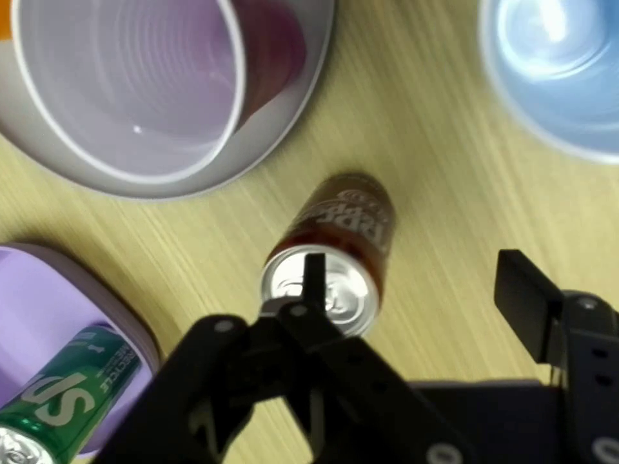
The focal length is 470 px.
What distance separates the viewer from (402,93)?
0.27 meters

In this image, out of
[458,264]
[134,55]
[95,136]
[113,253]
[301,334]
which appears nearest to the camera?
[301,334]

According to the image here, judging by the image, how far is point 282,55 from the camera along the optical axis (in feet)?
0.72

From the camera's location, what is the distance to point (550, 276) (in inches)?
11.38

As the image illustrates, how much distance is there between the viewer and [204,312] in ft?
1.19

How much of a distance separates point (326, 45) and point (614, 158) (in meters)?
0.16

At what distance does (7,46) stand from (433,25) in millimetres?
265

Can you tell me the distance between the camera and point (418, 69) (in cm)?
26.1

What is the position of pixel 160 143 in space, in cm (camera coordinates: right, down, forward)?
(-6.1, -3.6, 19.5)

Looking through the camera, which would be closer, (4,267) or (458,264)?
(458,264)

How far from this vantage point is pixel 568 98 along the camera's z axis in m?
0.23

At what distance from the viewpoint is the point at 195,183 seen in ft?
1.03

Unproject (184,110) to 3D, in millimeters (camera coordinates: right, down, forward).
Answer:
(-57, -55, 217)

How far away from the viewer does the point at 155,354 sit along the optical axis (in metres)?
0.38

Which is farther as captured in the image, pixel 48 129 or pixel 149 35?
pixel 48 129

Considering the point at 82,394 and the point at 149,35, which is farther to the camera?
the point at 82,394

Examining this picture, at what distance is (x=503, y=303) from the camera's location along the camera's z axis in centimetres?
15.9

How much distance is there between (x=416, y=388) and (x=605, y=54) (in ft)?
0.72

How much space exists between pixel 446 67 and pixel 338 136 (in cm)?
7.2

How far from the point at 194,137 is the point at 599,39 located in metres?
0.20

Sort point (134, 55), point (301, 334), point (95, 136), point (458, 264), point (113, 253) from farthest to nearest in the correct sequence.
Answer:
point (113, 253)
point (458, 264)
point (134, 55)
point (95, 136)
point (301, 334)

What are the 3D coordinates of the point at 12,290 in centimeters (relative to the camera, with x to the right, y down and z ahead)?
(-24.2, 4.8, 39.5)

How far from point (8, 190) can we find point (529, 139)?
363mm
